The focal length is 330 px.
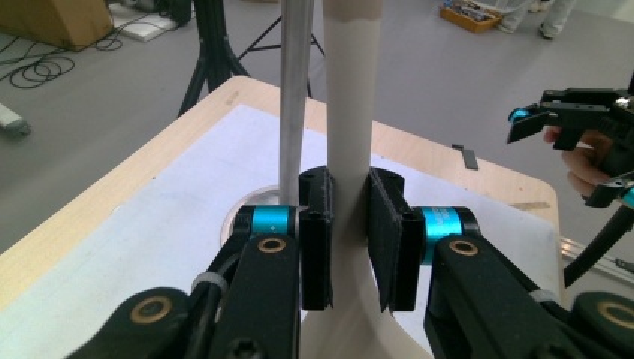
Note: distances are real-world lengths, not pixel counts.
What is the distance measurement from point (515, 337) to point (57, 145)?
1.652m

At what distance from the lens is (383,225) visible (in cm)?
8.6

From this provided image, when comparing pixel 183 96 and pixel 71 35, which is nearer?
pixel 183 96

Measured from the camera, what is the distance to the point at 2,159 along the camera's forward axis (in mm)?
1224

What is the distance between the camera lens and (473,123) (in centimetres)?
169.5

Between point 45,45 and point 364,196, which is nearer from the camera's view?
point 364,196

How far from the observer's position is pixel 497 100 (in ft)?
6.116

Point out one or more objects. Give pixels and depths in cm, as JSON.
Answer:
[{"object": "handle", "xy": [352, 112], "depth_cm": 9.2}]

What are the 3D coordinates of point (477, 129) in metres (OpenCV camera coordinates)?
(0.827, -0.258, 1.667)

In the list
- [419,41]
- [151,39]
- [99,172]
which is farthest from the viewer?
[419,41]

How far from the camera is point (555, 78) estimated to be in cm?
211.8

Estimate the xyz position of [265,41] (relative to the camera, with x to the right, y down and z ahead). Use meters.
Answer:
(-0.319, -0.852, 1.997)

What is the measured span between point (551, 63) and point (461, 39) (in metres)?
0.631

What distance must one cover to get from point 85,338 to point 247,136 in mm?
308

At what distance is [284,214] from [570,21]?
387.3 cm

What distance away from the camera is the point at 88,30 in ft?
5.844

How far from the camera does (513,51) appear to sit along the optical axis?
2.340 m

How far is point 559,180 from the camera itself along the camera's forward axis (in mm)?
1491
